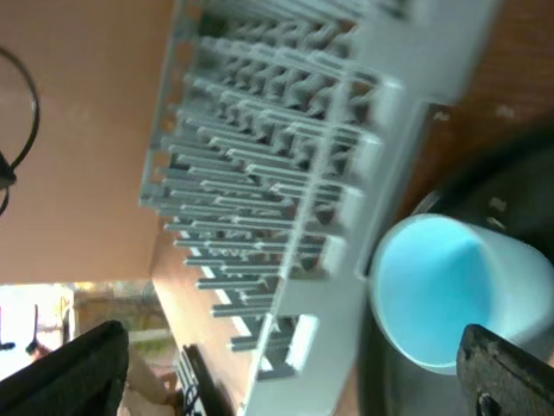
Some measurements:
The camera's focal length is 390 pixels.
The side of the gripper that the round tray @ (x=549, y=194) is on is the right.
To be level with the round tray, the gripper must still advance 0.14 meters.
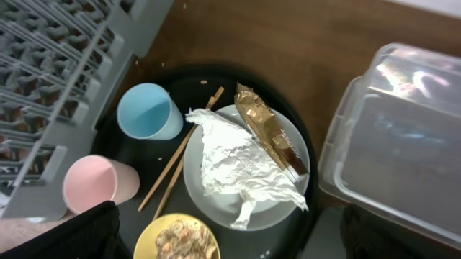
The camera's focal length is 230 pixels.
The side of the gripper that the blue cup is on is the left.
To be level with the chopstick @ (x=213, y=98), the gripper must still advance 0.30 meters.
